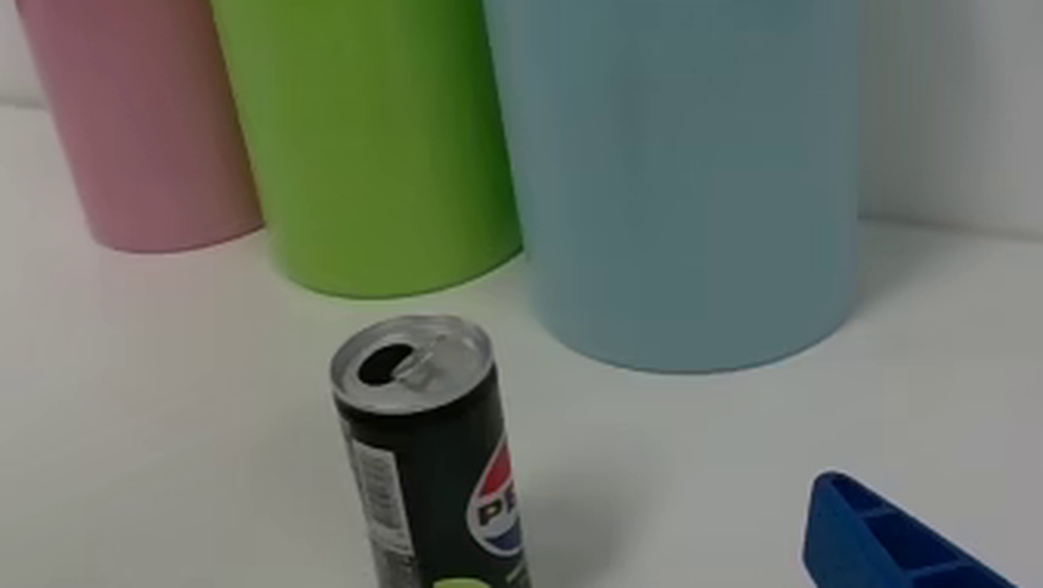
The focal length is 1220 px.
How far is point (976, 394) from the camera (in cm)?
47.3
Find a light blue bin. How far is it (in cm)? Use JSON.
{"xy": [673, 29], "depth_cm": 45.1}
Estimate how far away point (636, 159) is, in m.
0.481
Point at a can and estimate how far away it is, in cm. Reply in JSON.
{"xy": [422, 422], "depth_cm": 36.4}
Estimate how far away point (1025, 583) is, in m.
0.387
